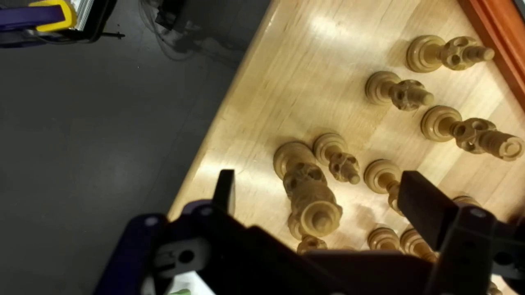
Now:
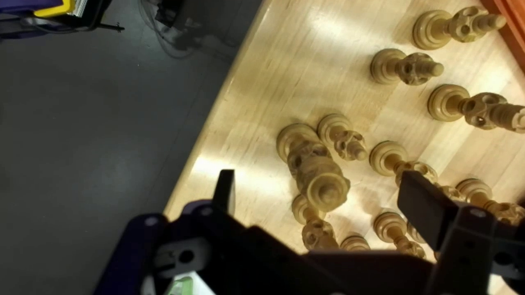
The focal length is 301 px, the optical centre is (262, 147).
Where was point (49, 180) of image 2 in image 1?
[47, 181]
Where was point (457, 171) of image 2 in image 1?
[450, 188]
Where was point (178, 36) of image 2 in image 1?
[178, 39]
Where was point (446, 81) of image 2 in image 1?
[439, 102]
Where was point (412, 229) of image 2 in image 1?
[406, 243]
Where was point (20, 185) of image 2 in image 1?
[19, 186]
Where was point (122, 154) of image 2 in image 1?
[121, 156]
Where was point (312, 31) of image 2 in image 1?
[310, 51]
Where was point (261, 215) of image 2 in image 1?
hidden
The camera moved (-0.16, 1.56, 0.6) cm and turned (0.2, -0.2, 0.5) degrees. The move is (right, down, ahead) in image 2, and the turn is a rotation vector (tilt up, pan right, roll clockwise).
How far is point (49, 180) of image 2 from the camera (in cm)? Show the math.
Match in image 1: (47, 181)
Lens distortion: small
Without the rotation = (47, 181) rotated by (-0.2, 0.2, -0.5) degrees = (49, 184)
Shift in y = 184 − 180 = 4 px, too small to triangulate
Depth by eye ≈ 138.8 cm
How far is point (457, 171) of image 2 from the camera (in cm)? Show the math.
Match in image 1: (450, 188)
Lens distortion: small
Without the rotation = (450, 188) rotated by (-0.2, 0.2, -0.5) degrees = (452, 188)
Shift in y = 188 − 171 = 17 px
Pixels from centre = 188 − 147 = 41 px
Depth = (focal length × move down − pixels from centre × move ahead) / shift = (301 × 1.56 − 41 × 0.6) / 17 = (469.56 − 24.6) / 17 = 444.96 / 17 = 26.2 cm
